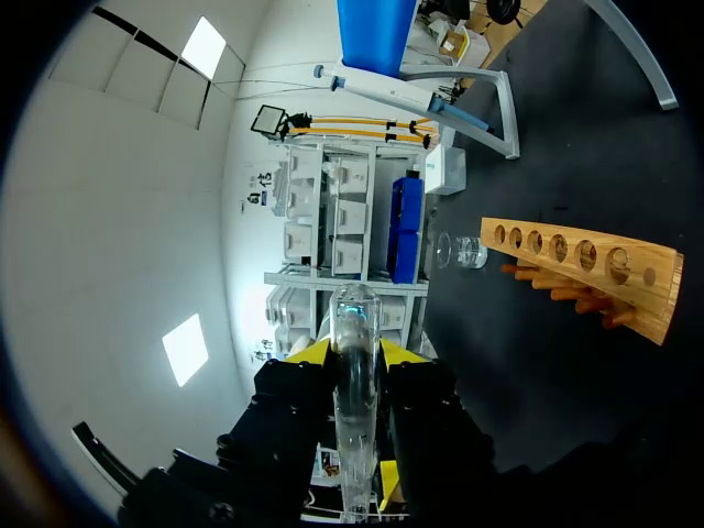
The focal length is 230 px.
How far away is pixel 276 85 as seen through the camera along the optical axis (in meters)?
2.044

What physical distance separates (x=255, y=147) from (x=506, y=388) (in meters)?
2.773

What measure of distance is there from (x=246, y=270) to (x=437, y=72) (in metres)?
2.680

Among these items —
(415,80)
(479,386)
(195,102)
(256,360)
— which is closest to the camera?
(479,386)

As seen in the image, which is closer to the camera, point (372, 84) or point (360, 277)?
point (372, 84)

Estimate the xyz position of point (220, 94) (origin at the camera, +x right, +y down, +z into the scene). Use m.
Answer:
(-1.518, -1.816, 1.763)

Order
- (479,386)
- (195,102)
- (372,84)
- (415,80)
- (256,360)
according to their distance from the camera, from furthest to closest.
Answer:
(256,360) → (415,80) → (195,102) → (479,386) → (372,84)

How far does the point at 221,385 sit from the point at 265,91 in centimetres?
374.2

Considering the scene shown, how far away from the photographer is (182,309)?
69.30 inches

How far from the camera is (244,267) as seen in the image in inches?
97.92

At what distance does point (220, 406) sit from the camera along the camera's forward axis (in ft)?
7.324

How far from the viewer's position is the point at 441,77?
10.24 inches

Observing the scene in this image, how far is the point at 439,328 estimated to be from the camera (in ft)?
1.962

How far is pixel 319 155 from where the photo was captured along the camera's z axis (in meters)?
1.697

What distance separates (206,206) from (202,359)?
5.519ft

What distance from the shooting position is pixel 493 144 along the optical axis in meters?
0.272

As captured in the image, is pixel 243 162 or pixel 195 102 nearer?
pixel 195 102

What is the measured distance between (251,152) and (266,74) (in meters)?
1.091

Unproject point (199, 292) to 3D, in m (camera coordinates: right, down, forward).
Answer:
(-1.698, 0.376, 2.069)

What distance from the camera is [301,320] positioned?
2015 mm

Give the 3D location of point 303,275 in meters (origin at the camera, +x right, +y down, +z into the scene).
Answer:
(-0.465, 0.158, 1.963)

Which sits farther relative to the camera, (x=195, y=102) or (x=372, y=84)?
(x=195, y=102)

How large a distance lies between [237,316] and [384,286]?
1.973m
